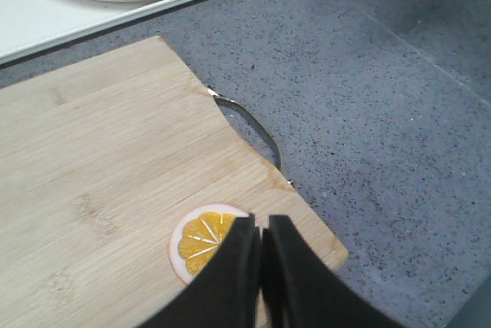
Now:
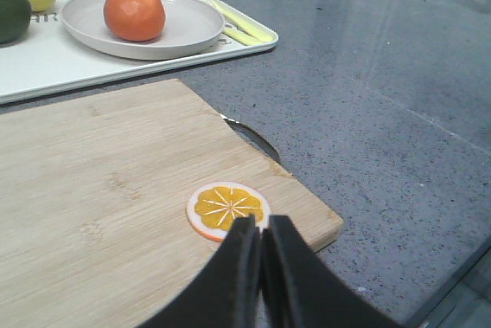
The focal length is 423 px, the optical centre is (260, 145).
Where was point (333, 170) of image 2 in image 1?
[341, 166]
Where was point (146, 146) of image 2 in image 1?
[122, 150]
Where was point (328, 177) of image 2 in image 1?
[334, 176]
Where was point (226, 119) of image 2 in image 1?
[216, 99]
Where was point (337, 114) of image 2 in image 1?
[350, 77]
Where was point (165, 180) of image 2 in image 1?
[145, 202]
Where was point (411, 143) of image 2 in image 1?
[435, 118]
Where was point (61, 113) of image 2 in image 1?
[19, 103]
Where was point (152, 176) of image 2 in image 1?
[130, 198]
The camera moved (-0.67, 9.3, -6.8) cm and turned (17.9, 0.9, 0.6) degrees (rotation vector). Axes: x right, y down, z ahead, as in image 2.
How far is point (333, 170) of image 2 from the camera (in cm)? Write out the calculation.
Match in image 1: (341, 166)
Lens distortion: small
Without the rotation = (341, 166) rotated by (-17.9, -0.9, -0.6) degrees = (340, 304)
Disparity in y = 304 - 170 = 134 px
Pixels from centre = 304 - 145 = 159 px
Depth = (focal length · move down - pixels from centre · move ahead) / disparity = (423 · 9.3 - 159 · (-6.8)) / 134 = (3933.9 - (-1081.2)) / 134 = 5015.1 / 134 = 37.4 cm
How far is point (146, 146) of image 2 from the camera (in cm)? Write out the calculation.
Match in image 1: (122, 150)
Lens distortion: small
Without the rotation = (122, 150) rotated by (-17.9, -0.9, -0.6) degrees = (107, 289)
Disparity in y = 289 - 146 = 143 px
Pixels from centre = 289 - 145 = 144 px
Depth = (focal length · move down - pixels from centre · move ahead) / disparity = (423 · 9.3 - 144 · (-6.8)) / 143 = (3933.9 - (-979.2)) / 143 = 4913.1 / 143 = 34.4 cm
